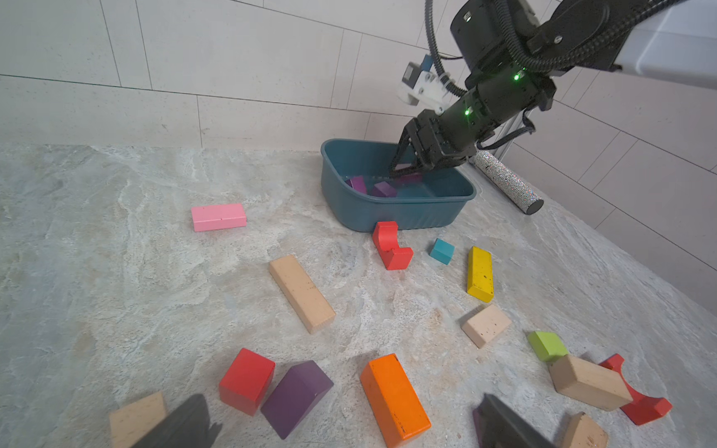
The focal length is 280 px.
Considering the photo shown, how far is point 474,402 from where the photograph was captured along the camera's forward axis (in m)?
0.26

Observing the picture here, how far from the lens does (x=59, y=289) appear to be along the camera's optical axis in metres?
0.23

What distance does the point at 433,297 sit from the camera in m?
0.35

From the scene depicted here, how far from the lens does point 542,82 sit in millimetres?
335

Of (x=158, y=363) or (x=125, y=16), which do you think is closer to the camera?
(x=158, y=363)

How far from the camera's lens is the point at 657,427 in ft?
0.98

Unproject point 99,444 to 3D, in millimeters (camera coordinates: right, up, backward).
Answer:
(-170, -136, -169)

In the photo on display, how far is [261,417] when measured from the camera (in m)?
0.20

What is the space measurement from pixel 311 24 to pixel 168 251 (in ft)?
1.28

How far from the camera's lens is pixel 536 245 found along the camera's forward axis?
51.6 centimetres

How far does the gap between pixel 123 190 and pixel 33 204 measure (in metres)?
0.08

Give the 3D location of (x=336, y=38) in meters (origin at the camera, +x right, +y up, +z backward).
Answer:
(-0.039, 0.294, -0.488)

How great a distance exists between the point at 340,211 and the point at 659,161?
0.70m

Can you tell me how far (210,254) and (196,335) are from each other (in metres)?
0.09

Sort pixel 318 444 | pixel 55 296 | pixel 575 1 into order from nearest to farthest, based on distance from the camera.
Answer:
pixel 318 444
pixel 55 296
pixel 575 1

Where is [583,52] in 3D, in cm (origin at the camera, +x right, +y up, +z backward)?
(20.2, 14.3, -26.7)

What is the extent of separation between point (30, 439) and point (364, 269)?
29.5 centimetres

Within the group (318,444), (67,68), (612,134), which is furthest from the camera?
(612,134)

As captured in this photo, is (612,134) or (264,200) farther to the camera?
(612,134)

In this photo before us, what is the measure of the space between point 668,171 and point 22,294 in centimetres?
101.4

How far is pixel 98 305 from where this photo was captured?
23.3 centimetres

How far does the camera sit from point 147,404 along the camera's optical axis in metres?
0.18
